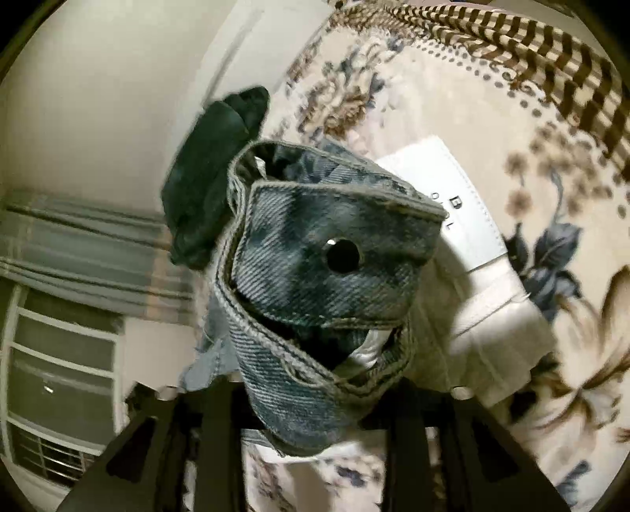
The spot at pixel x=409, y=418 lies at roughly 59 mm from the camera.
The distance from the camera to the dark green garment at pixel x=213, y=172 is 968 mm.
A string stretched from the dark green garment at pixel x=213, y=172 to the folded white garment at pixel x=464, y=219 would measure 1036 mm.
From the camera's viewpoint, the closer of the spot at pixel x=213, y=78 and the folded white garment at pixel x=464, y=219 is the folded white garment at pixel x=464, y=219.
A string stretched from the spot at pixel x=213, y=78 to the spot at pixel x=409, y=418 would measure 1588 mm.
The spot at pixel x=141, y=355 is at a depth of 1319 mm.
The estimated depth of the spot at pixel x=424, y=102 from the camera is 253 mm.
